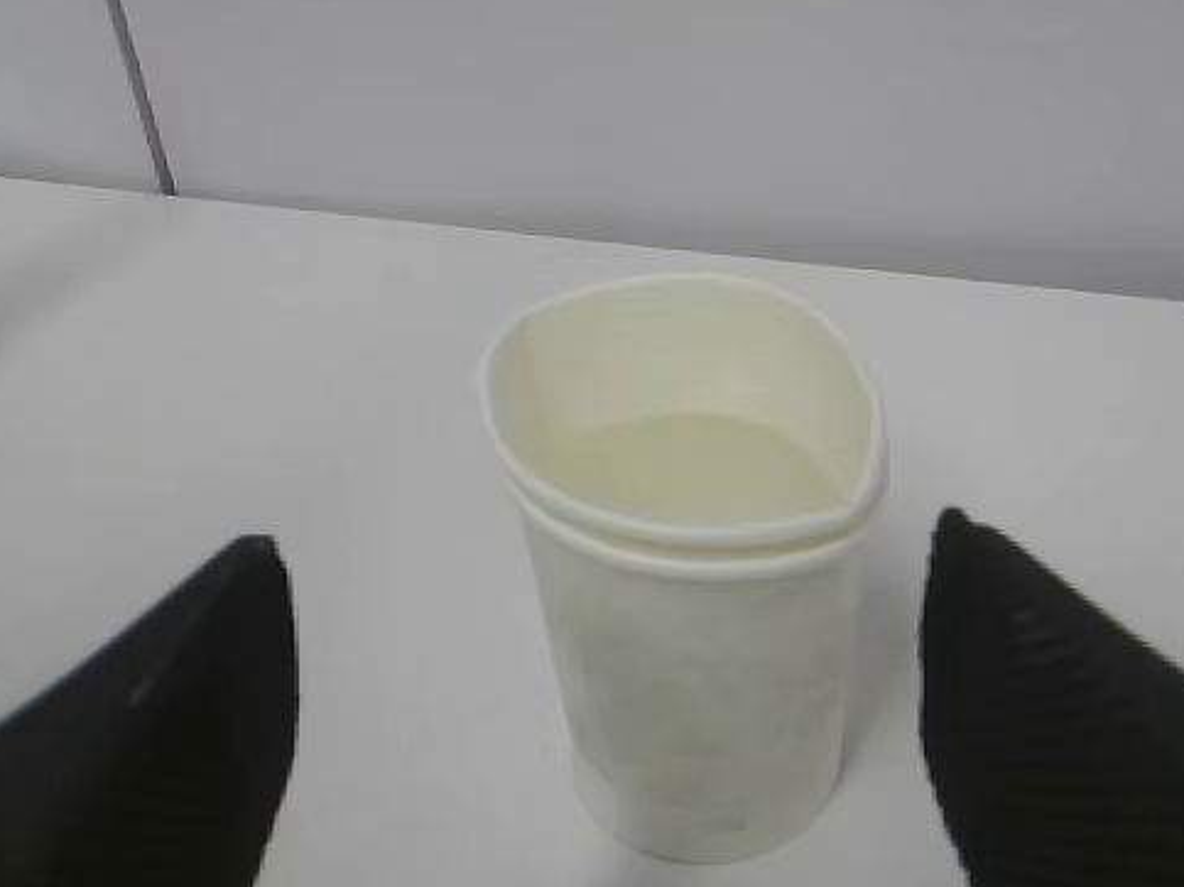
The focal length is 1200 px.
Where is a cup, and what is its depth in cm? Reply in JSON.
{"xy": [687, 425], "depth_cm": 24.3}
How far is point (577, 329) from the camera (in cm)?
23.0
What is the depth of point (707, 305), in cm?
23.0
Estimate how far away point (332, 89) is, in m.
0.465
